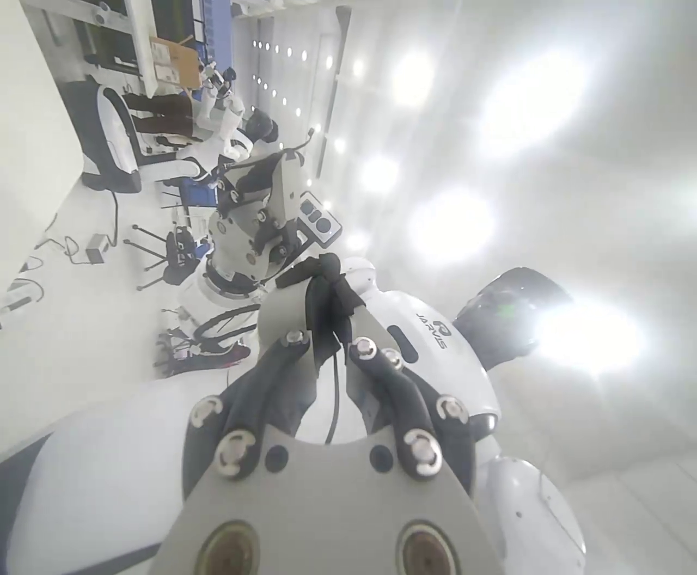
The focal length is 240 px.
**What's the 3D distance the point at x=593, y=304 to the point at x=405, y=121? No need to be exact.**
145 inches.

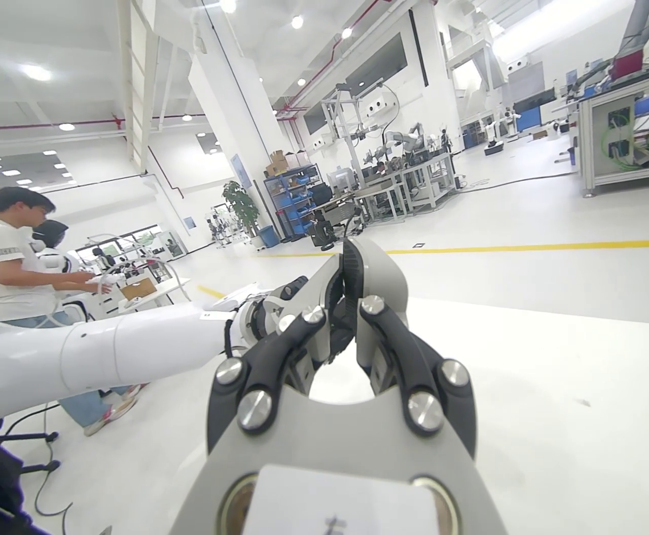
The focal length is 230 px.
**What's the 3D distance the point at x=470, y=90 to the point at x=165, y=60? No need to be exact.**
255 inches.

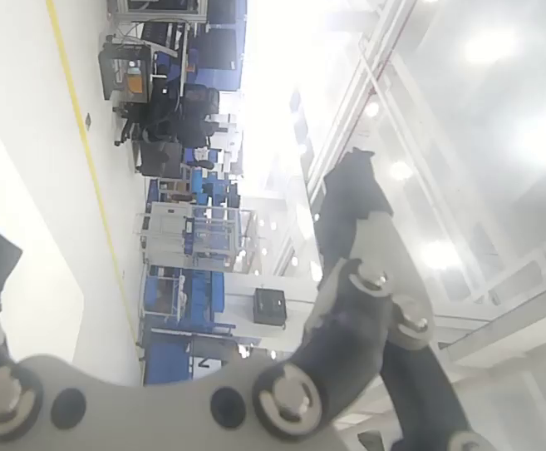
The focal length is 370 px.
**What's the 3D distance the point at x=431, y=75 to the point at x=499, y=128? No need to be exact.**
53 inches.

